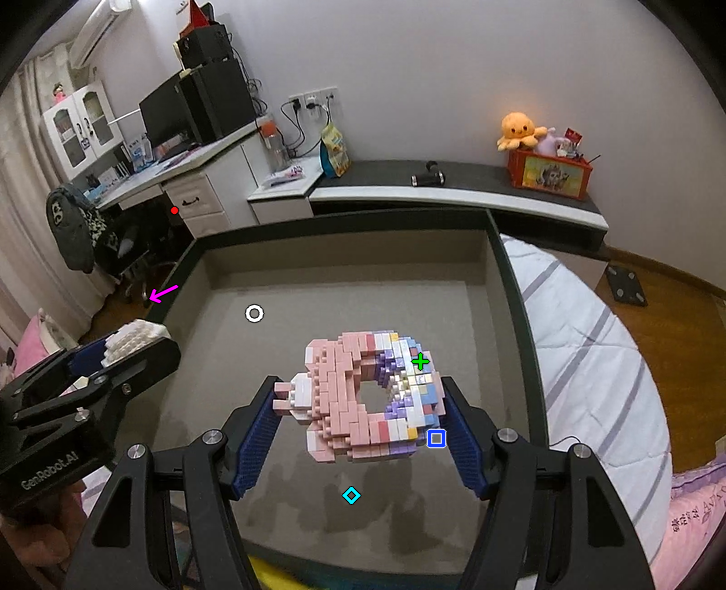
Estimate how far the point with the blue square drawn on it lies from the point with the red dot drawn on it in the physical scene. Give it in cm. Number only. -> 230.1
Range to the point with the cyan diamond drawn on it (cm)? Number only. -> 13.5
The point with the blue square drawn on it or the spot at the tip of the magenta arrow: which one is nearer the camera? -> point with the blue square drawn on it
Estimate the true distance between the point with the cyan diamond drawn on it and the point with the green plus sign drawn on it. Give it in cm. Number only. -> 9.6
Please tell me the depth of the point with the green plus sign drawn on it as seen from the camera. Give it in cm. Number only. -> 10.3
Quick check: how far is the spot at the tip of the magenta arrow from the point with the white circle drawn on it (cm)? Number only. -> 179.4
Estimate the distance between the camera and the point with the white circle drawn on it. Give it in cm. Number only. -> 23.9
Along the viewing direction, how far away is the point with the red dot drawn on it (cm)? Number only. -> 171.5
